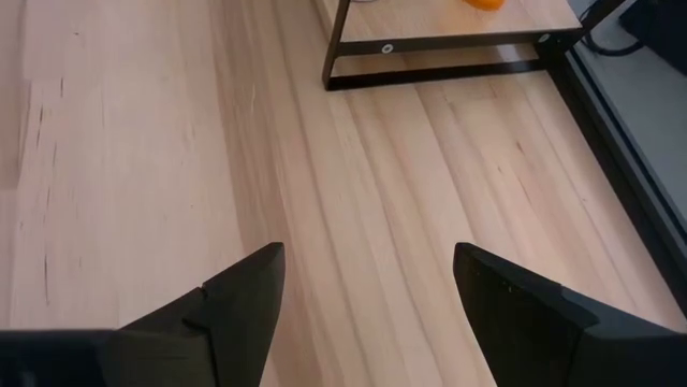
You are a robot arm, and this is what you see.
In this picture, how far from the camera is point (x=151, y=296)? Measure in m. Its depth is about 0.181 m.
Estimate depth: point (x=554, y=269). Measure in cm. I'd estimate 23.2 cm.
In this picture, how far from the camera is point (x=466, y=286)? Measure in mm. I'd say 98 mm.
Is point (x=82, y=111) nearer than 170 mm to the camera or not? no
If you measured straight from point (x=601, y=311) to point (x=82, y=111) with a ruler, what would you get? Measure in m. About 0.265 m, straight-line.
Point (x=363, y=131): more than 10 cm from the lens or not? yes
